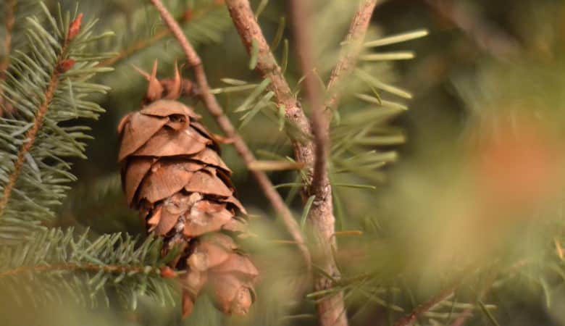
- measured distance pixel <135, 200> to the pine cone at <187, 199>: 1.5 cm.
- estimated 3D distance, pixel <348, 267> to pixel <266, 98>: 4.8 cm.
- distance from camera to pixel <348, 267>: 25.6 cm.
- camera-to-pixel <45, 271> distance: 25.4 cm.
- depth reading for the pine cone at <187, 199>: 26.3 cm.
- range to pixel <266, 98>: 24.8 cm.
